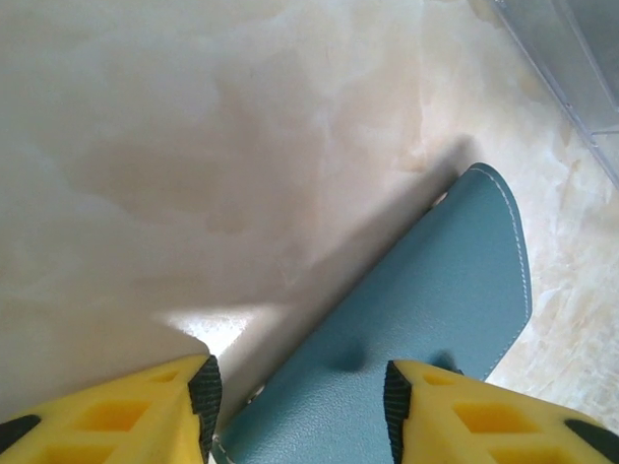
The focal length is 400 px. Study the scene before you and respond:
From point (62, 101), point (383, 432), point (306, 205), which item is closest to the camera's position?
point (62, 101)

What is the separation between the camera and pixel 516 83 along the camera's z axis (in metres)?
0.13

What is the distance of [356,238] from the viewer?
4.21 inches

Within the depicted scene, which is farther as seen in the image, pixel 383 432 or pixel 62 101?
pixel 383 432

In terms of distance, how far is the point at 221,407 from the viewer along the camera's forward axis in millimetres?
98

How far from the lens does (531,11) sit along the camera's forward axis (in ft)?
0.37

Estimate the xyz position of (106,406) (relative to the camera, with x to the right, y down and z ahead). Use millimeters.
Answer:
(-36, 31, 69)

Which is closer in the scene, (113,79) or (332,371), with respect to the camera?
(113,79)

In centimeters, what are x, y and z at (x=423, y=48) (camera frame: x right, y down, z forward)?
(2.8, -4.6, 10.0)

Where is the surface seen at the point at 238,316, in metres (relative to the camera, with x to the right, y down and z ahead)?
(-0.016, 0.019, 0.092)

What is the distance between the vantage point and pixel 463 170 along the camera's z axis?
126mm

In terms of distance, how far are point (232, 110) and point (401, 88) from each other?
46mm

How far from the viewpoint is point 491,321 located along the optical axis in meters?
0.14

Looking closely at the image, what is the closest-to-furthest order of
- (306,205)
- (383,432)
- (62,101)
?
(62,101)
(306,205)
(383,432)

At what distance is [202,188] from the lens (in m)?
0.08

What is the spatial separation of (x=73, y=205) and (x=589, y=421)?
0.09 meters

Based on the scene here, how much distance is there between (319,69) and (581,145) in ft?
0.46

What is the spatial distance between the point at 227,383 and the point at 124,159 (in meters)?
0.06

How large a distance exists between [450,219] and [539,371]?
0.550 feet

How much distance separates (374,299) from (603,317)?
243 mm

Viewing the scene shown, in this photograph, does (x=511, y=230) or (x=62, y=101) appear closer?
(x=62, y=101)

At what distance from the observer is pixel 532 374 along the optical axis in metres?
0.22

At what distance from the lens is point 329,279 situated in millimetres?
106
